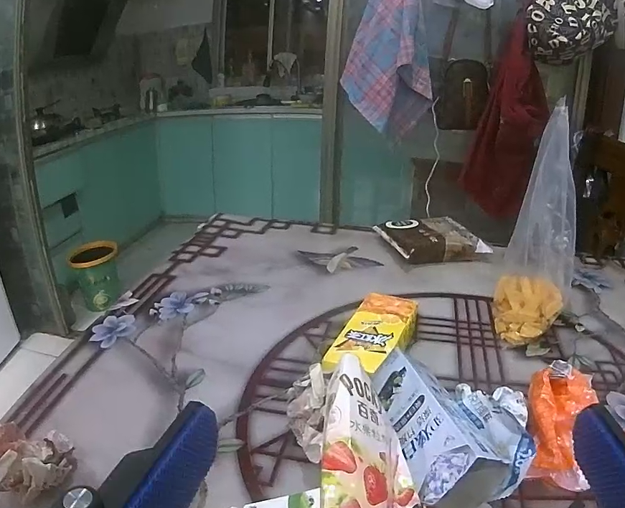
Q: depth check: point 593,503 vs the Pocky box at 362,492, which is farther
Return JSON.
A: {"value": "point 593,503"}
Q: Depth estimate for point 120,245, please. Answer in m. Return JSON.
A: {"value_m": 2.521}
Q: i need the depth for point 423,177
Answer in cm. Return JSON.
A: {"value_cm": 118.7}
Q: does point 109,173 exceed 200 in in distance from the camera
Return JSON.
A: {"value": false}
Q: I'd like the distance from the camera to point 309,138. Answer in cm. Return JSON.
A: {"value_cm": 259.8}
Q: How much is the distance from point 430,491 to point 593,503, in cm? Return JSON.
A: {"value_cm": 15.3}
